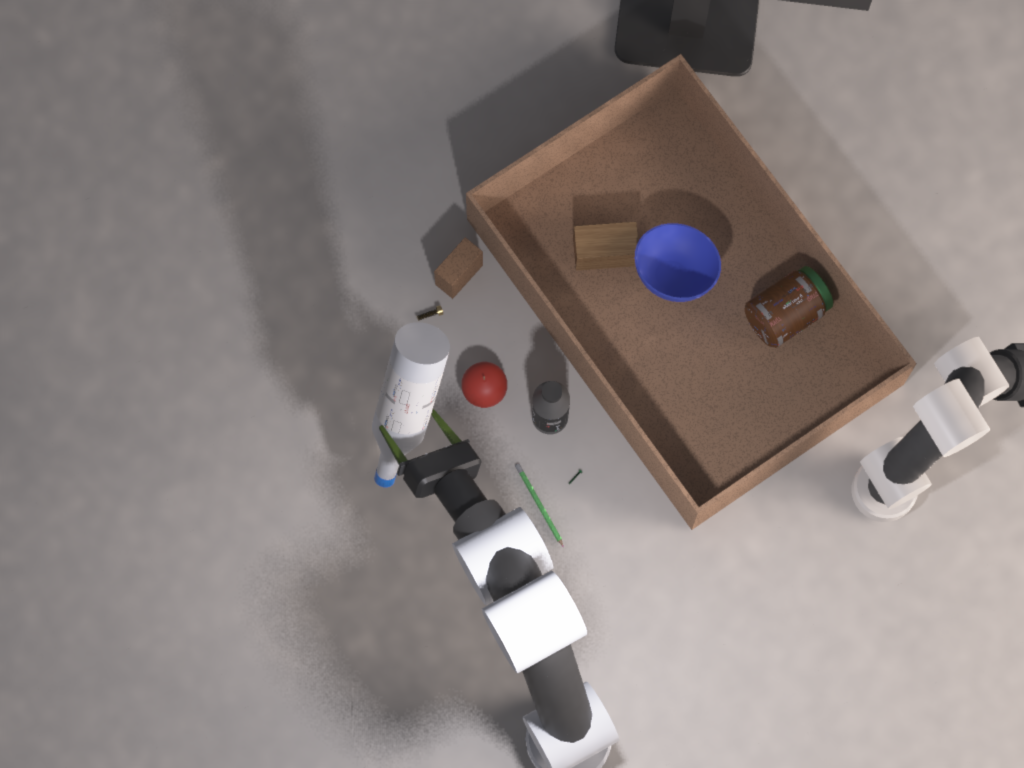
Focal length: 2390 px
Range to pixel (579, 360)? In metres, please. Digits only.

3.59

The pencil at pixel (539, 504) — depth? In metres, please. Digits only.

3.60

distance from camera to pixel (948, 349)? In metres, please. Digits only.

3.67

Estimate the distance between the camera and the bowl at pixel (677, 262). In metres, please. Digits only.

3.67

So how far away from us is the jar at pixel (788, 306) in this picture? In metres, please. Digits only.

3.60

